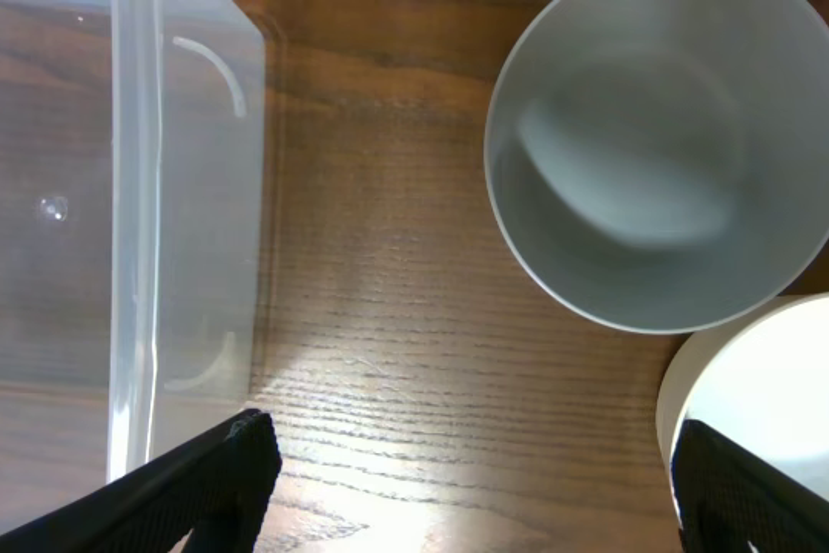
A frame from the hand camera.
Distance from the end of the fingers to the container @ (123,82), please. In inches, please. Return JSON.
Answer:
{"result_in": 8.2}
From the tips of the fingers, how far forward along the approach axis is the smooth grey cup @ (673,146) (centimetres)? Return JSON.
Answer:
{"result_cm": 13.6}
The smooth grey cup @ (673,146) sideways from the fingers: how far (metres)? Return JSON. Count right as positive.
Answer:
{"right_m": 0.083}
